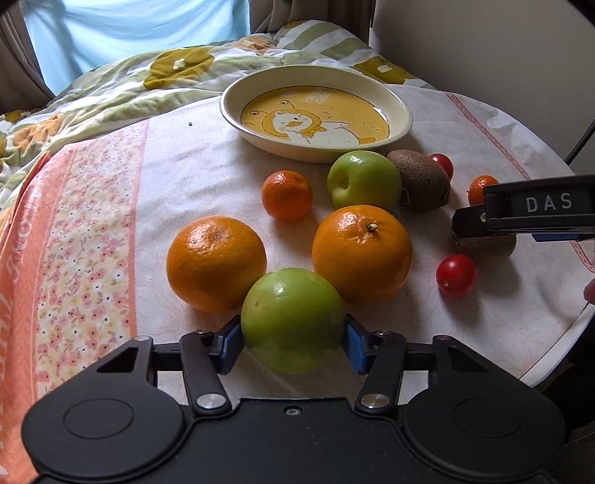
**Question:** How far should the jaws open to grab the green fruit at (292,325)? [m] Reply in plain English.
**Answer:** Approximately 0.047 m.

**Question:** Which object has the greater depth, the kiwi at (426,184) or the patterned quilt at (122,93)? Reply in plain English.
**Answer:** My answer is the patterned quilt.

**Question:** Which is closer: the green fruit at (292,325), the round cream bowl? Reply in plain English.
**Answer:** The green fruit, by the look of it.

